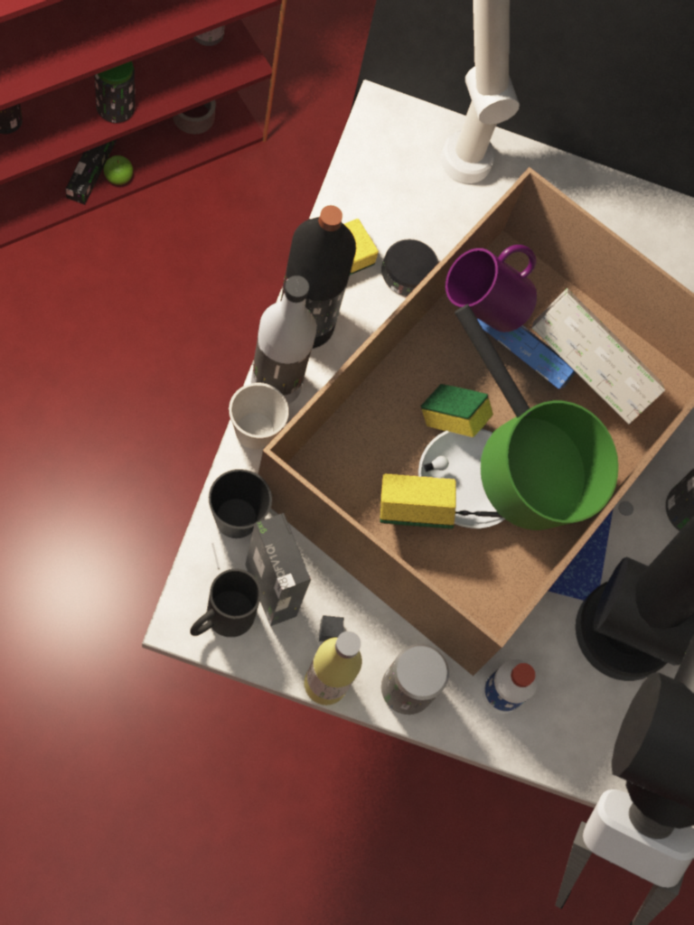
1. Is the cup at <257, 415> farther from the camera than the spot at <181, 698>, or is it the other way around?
The spot at <181, 698>
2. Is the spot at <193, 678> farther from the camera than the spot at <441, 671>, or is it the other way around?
The spot at <193, 678>
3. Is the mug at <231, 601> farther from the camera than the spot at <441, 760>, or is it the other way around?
The spot at <441, 760>
